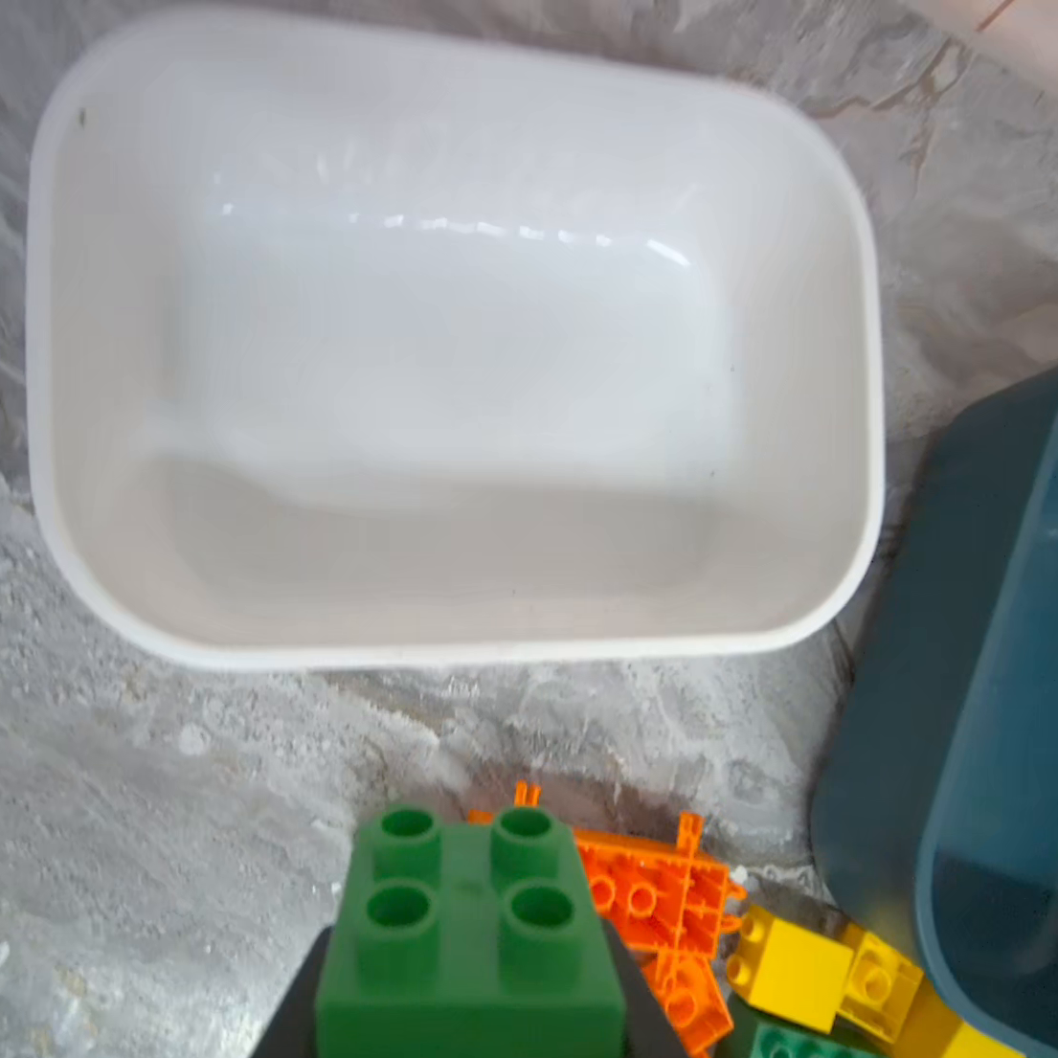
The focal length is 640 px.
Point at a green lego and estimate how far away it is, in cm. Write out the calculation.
Pixel: (472, 1007)
Endpoints: (321, 977), (617, 977)
Size in the image = 617 - 321 = 296 px
True size ≈ 3.3 cm
Depth = focal length · true size / size in the image = 640 · 3.3 / 296 = 7.1 cm
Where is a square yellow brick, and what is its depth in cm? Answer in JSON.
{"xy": [880, 983], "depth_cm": 25.9}
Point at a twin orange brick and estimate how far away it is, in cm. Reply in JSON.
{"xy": [664, 891], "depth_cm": 23.8}
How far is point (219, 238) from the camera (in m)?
0.223
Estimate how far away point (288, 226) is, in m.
0.228
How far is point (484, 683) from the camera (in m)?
0.243
